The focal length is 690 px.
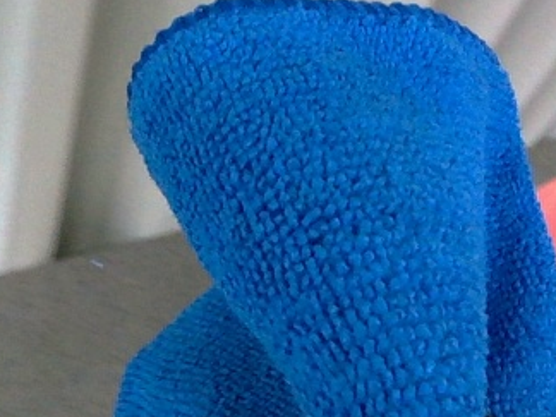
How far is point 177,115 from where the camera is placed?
0.335 ft

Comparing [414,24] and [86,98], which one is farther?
[86,98]

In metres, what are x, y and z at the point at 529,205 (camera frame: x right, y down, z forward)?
(0.048, -0.001, 0.128)

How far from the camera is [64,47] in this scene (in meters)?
0.417

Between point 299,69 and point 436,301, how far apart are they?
0.044 m

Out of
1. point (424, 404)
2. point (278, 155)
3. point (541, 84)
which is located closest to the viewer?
point (424, 404)

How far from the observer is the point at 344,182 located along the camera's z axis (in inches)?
3.41

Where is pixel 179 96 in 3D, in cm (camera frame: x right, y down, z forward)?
(-1.4, -1.6, 10.3)

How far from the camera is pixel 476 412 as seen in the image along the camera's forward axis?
7.2cm

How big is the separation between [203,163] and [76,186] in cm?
48.2

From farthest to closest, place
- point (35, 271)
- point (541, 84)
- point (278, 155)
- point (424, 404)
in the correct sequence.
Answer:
point (541, 84) > point (35, 271) > point (278, 155) > point (424, 404)

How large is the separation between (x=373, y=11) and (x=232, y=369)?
2.71 inches

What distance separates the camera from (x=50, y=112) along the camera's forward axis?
448 mm

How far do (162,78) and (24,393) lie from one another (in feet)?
1.408

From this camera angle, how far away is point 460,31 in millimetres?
130

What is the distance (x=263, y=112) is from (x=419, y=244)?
30mm

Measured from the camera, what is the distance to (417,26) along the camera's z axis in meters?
0.124

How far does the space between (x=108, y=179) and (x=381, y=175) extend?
1.654 feet

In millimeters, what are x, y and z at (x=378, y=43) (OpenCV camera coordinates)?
(17, -28, 116)

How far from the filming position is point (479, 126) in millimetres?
116

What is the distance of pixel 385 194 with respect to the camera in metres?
0.086

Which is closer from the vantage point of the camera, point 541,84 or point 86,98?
point 86,98

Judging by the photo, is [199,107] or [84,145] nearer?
[199,107]
